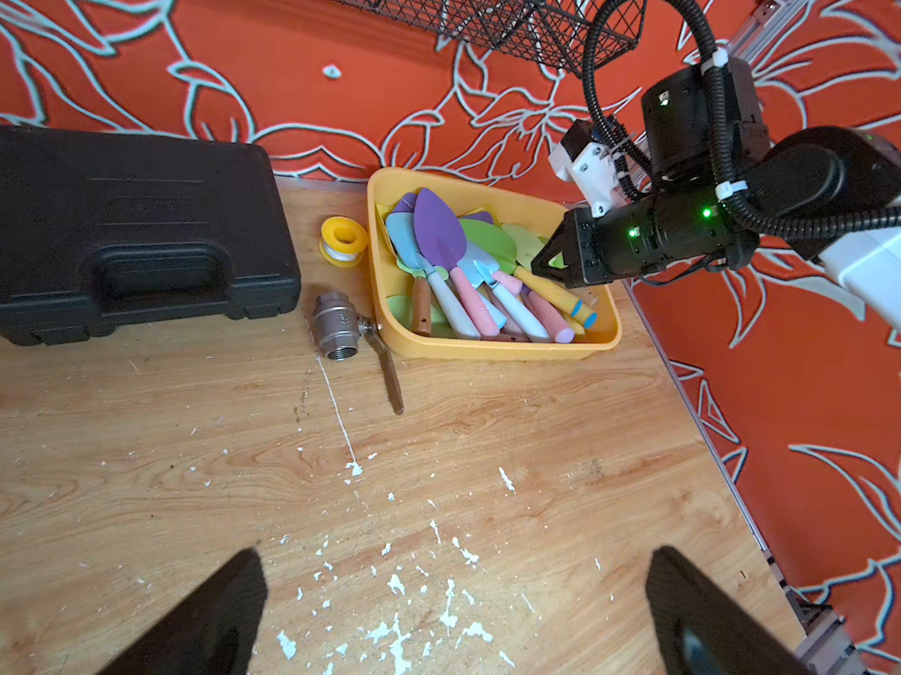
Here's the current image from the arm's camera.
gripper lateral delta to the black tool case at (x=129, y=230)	left: 0.290 meters
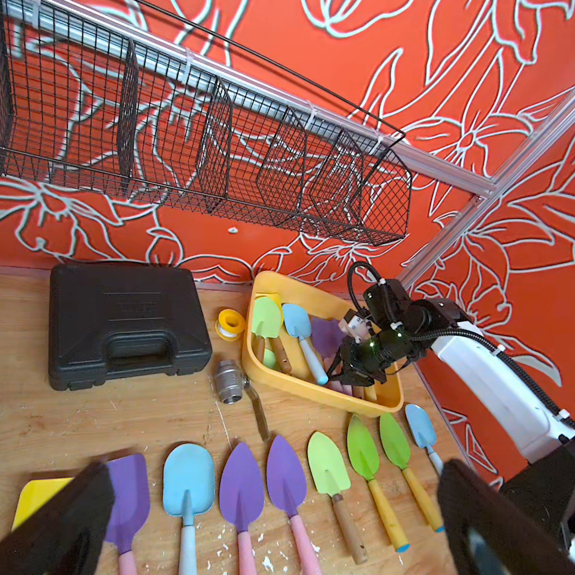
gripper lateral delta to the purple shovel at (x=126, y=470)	left: 0.195 meters
